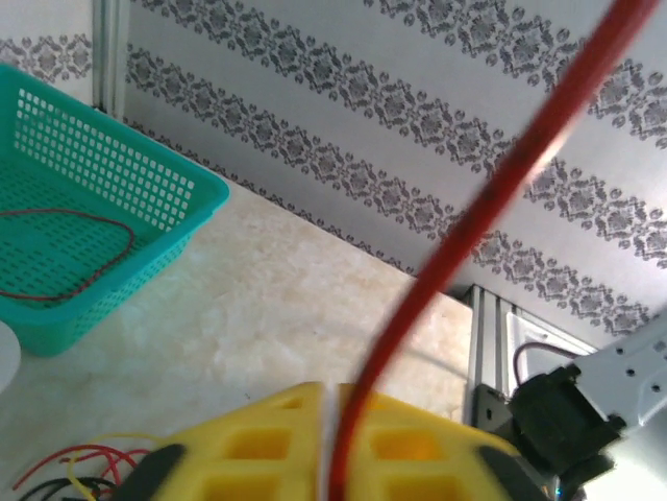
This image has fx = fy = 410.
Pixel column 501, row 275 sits six hundred seventy millimetres from the camera.
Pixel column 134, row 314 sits four hundred twenty-five millimetres from the camera.
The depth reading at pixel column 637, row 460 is five hundred twenty-three millimetres.
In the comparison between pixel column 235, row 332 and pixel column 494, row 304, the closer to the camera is pixel column 235, row 332.
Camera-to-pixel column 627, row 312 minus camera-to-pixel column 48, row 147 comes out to one hundred twenty-one millimetres.
